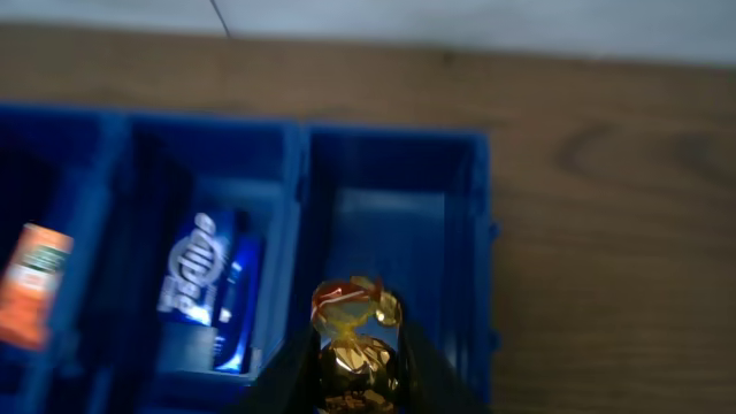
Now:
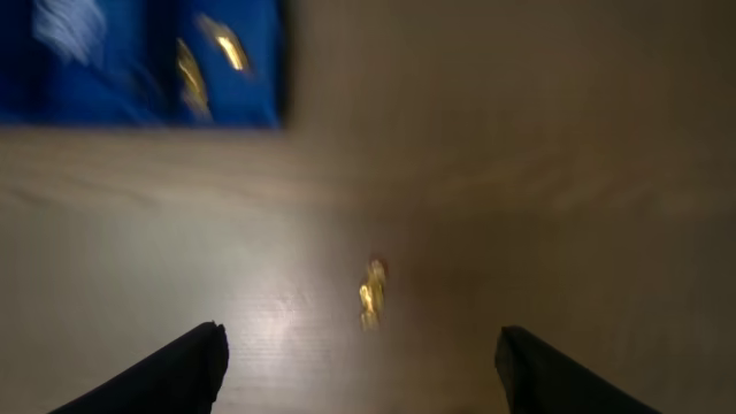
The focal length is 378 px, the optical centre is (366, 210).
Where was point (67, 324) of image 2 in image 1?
out of view
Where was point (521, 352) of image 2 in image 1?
on the gripper
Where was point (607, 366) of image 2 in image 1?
out of view
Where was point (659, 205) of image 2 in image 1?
out of view
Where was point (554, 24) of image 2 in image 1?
out of view
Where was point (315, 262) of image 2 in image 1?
out of view
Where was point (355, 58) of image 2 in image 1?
[548, 295]
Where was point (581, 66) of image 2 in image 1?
out of view
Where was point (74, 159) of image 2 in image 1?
out of view
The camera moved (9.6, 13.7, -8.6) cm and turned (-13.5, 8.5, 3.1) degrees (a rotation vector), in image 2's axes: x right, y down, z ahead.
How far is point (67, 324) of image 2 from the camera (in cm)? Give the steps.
Match in image 1: out of view, so can't triangulate
Depth ≈ 31.3 cm
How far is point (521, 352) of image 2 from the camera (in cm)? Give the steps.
Match in image 1: it moves with the camera, so can't triangulate
Depth ≈ 8.4 cm
